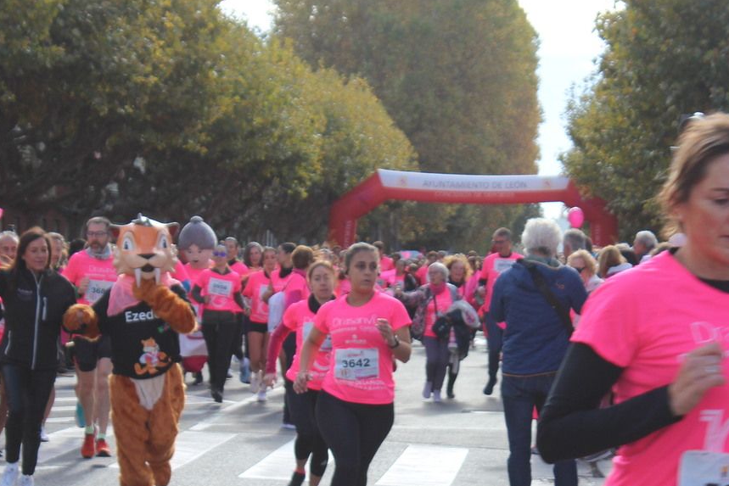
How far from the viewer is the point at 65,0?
98.2 ft

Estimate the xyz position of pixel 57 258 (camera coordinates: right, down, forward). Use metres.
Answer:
(-2.26, 0.11, 11.89)

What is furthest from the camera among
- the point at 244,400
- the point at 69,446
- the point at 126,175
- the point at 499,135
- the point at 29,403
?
the point at 499,135

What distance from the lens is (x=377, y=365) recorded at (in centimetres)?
884

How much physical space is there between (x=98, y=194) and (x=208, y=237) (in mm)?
33984

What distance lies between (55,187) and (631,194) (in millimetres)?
16507

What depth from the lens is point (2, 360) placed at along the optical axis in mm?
11256

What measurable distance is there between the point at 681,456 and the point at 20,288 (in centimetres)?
842

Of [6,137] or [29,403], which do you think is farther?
[6,137]

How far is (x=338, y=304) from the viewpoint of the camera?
925 centimetres

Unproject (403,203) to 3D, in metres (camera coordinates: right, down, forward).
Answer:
(1.84, -1.83, 74.60)

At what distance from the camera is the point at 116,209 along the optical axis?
5055 cm

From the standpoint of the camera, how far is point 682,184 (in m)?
3.56

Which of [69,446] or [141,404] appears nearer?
[141,404]

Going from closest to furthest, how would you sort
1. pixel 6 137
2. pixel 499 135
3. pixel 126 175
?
pixel 6 137
pixel 126 175
pixel 499 135

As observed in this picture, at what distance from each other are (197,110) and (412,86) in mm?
36672

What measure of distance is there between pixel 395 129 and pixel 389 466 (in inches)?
2276

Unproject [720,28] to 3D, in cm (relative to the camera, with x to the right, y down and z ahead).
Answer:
(661, -399, 2912)

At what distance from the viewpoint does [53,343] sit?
11.2m

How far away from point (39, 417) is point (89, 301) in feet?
12.4

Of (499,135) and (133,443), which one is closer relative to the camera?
(133,443)

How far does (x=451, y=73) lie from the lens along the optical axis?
74.9 m

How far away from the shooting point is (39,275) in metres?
11.4
